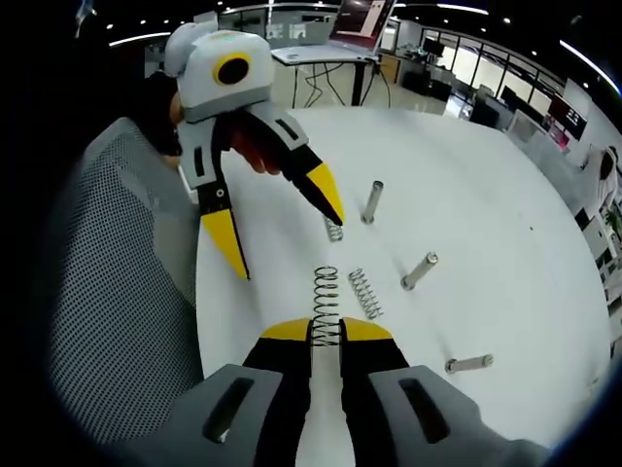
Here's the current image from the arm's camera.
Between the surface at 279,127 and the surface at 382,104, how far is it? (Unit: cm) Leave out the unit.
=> 303.0
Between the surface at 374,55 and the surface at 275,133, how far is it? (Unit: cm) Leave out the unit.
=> 51.1
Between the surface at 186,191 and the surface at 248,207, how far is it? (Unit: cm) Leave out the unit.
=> 10.0
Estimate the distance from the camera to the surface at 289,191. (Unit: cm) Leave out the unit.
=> 27.9
